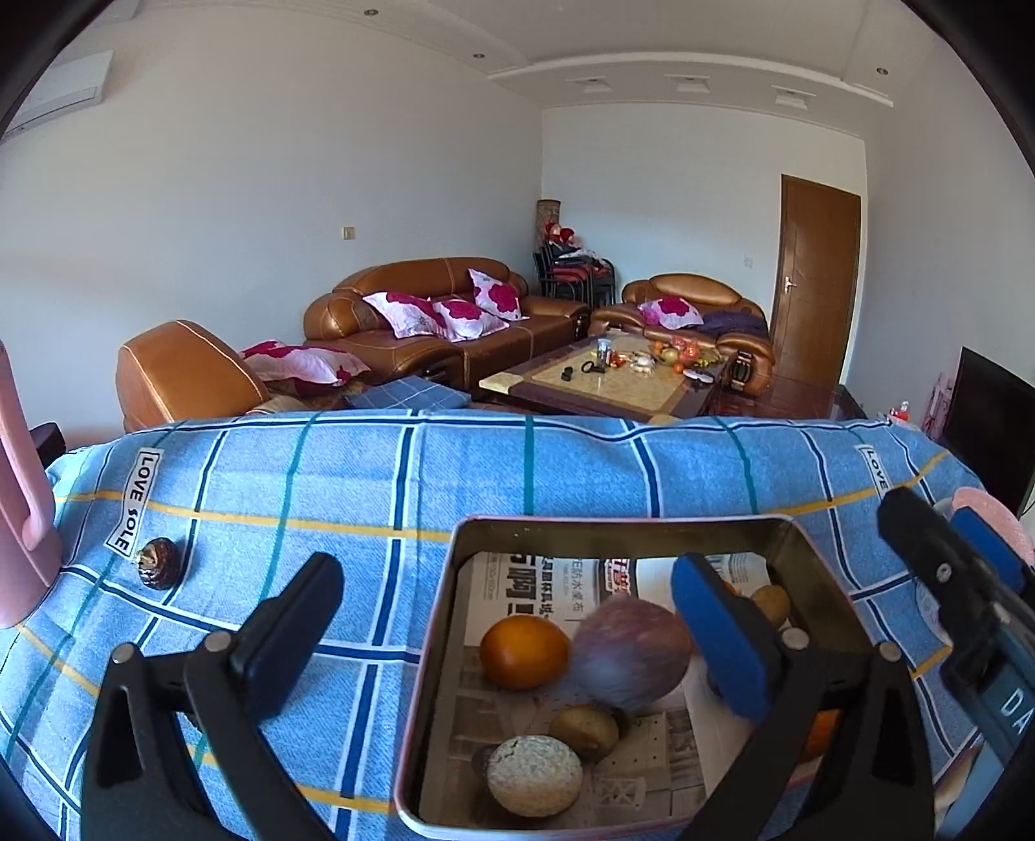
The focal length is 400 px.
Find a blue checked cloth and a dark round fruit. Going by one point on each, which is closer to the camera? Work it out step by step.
Blue checked cloth: at (411, 393), depth ≈ 135.5 cm
Dark round fruit: at (631, 652), depth ≈ 12.5 cm
Depths: 12.5 < 135.5
Answer: dark round fruit
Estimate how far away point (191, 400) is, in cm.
72.8
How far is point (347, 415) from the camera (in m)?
0.272
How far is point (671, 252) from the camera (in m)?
3.469
